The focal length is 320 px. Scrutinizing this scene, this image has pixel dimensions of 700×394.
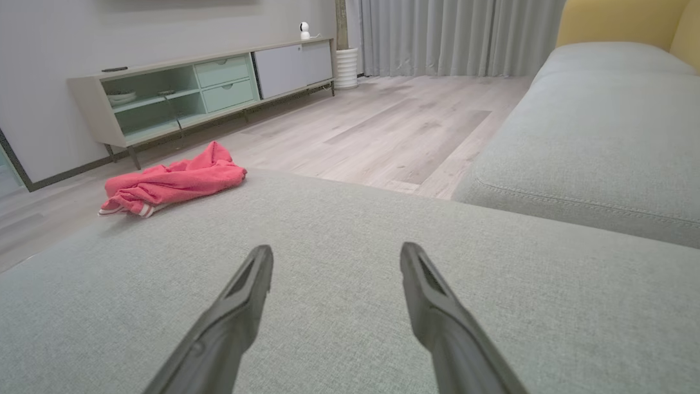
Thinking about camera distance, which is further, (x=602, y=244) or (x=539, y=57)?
(x=539, y=57)

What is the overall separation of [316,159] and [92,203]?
3.546 ft

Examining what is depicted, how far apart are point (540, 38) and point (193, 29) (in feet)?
9.589

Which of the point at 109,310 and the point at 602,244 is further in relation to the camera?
the point at 602,244

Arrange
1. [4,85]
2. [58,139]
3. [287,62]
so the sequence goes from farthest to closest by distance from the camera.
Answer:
[287,62], [58,139], [4,85]

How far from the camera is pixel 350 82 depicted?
337.3 centimetres

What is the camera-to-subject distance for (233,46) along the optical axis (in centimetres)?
250.5

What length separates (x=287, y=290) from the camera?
26.4cm

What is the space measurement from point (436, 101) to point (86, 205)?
2356 mm

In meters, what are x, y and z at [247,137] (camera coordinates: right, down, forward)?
(-0.694, -0.400, 2.150)

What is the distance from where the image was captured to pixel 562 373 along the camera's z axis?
0.596ft

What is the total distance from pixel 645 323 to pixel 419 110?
2282 millimetres

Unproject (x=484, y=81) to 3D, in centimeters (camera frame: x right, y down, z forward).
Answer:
(123.4, -105.9, 309.2)

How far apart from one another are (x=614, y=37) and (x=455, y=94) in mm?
1028

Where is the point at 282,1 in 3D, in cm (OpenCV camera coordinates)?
(-58.2, -166.1, 281.3)

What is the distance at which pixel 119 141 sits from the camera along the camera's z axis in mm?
1657

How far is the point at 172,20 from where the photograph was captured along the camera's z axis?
82.24 inches

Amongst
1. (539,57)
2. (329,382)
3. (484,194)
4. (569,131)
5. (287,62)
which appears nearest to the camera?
(329,382)

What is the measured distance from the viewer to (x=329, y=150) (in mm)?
1749

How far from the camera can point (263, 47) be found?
2299 mm

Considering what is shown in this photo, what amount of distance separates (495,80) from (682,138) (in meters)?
2.831

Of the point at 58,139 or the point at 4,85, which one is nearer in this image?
the point at 4,85

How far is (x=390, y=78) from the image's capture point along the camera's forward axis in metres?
3.796
